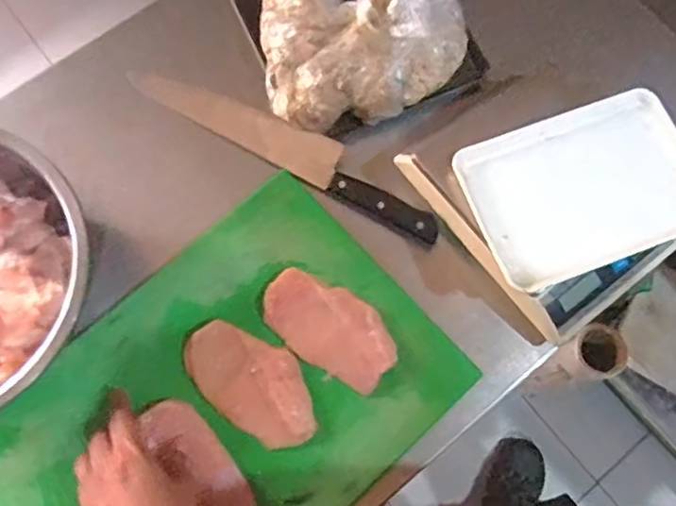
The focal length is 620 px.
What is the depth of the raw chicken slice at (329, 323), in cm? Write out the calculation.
Opposite edges: (269, 284), (390, 369)
Real size ≈ 14.6 cm
Size in the image = √((390 - 269)² + (369 - 284)²) = 148 px
Distance = focal length × real size / size in the image = 620 × 14.6 / 148 = 61.2 cm
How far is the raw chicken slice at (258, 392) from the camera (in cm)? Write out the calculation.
Opposite edges: (194, 332), (315, 433)
Real size ≈ 15.3 cm
Size in the image = √((315 - 194)² + (433 - 332)²) = 158 px
Distance = focal length × real size / size in the image = 620 × 15.3 / 158 = 60.0 cm
